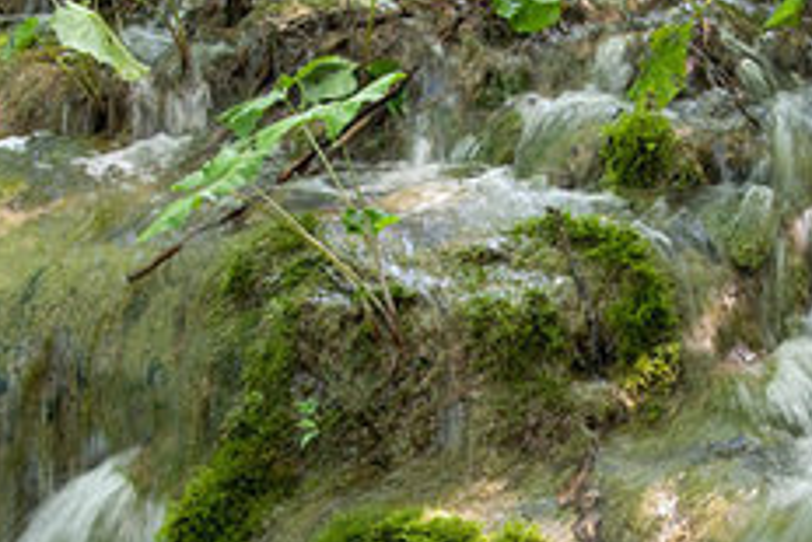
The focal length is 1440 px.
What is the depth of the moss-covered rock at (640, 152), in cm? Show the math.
Edge pixels: (598, 159), (692, 159)
Physical size ≈ 26.8 cm
Apparent size = 692 − 598 = 94 px
Distance from the camera = focal length × physical size ÷ apparent size = 1440 × 26.8 ÷ 94 = 410.6 cm
